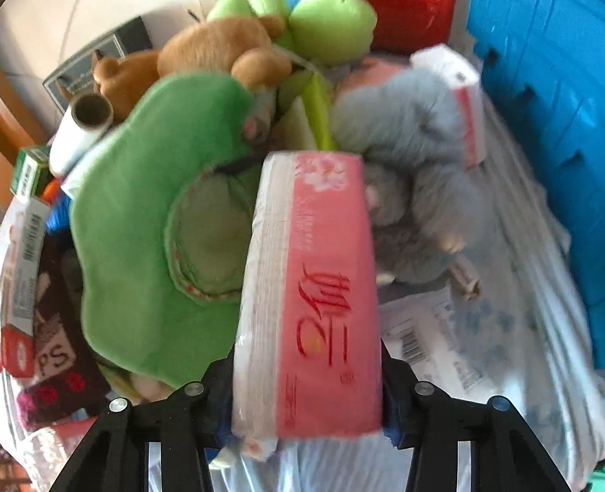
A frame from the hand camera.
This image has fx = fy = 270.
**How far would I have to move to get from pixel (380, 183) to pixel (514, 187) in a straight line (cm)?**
21.1cm

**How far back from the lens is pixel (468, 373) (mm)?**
166mm

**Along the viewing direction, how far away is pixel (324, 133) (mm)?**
168mm

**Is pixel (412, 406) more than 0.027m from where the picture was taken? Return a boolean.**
true

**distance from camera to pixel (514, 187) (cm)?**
22.4cm

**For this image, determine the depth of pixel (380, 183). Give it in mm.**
143mm

